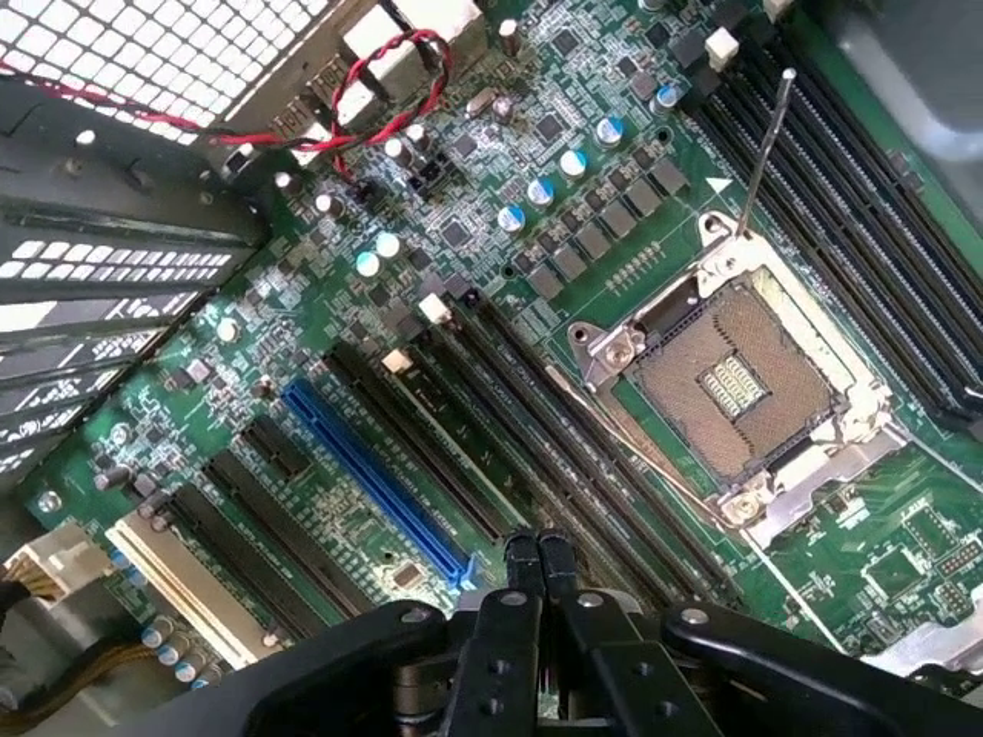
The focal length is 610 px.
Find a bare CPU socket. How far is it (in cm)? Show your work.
Pixel: (739, 384)
Edges: (684, 324), (787, 444)
Span in the image = √((787 - 684)² + (444 - 324)²) = 158 px
True span ≈ 5.5 cm
Depth = focal length · true span / span in the image = 610 · 5.5 / 158 = 21.2 cm
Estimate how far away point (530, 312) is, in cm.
20.7
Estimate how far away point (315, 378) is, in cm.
21.6
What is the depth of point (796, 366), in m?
0.203
